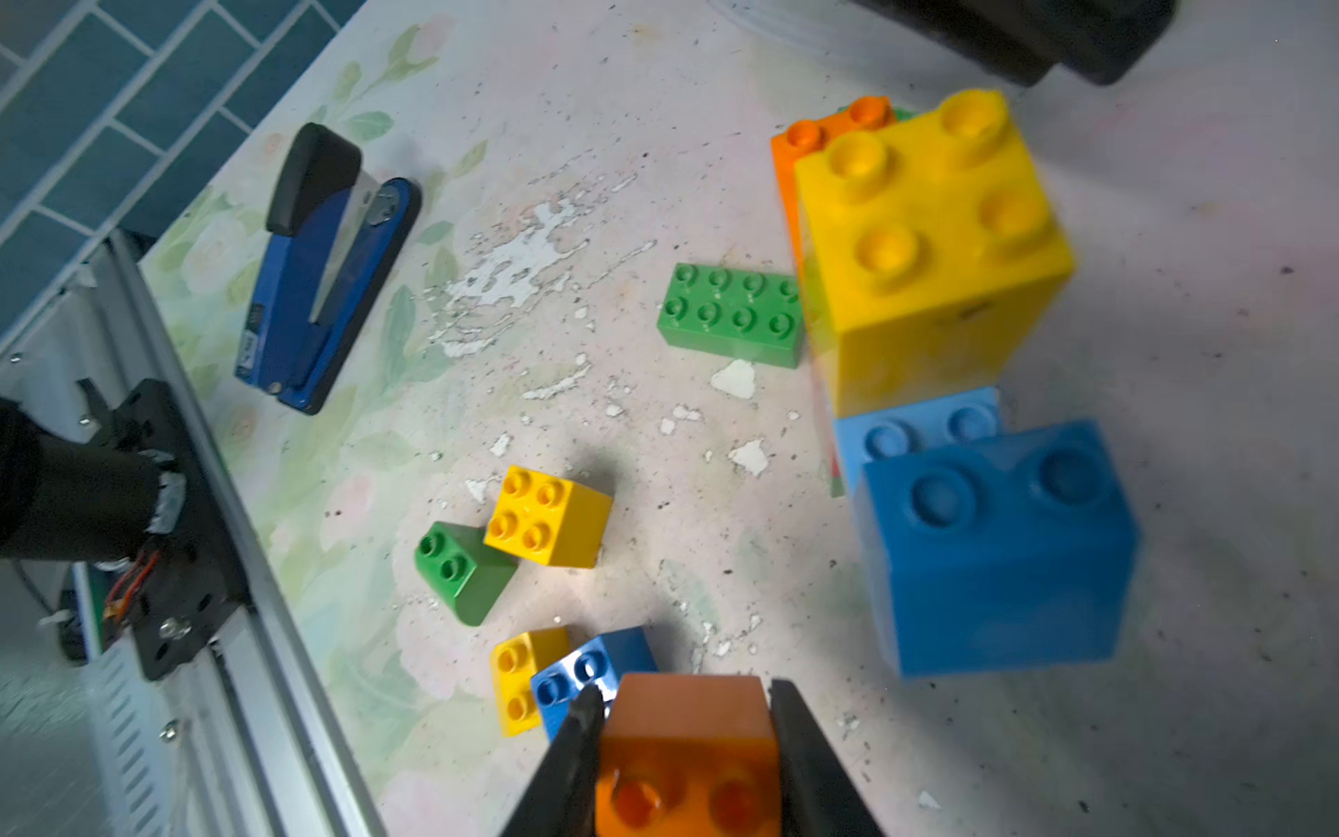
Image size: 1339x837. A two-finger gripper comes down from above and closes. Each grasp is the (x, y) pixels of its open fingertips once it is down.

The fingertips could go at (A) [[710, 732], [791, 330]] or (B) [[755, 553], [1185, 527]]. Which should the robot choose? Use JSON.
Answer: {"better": "B", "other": "misses"}

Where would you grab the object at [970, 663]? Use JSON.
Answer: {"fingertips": [[932, 833], [1000, 359]]}

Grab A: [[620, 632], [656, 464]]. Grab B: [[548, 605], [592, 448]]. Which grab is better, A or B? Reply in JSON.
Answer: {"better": "B", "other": "misses"}

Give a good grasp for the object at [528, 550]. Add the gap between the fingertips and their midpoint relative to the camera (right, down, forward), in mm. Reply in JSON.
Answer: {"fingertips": [[540, 608], [585, 442]], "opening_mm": 70, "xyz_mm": [-50, 37, 212]}

